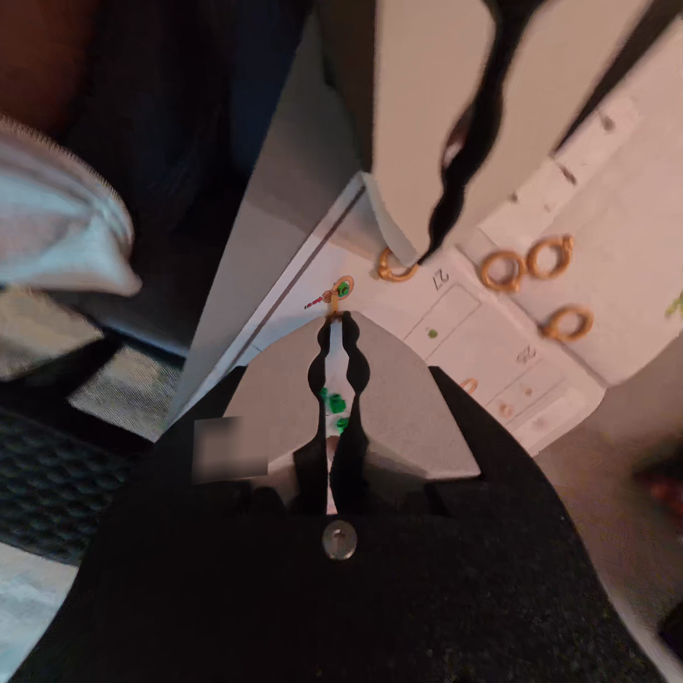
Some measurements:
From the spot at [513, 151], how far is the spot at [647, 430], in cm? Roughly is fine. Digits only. 19
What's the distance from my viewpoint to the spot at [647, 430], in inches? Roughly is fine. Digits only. 7
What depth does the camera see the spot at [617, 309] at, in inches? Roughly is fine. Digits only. 6
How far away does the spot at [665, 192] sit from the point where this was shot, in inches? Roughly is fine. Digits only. 5
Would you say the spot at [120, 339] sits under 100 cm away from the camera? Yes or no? Yes.
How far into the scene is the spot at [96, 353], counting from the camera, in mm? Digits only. 368
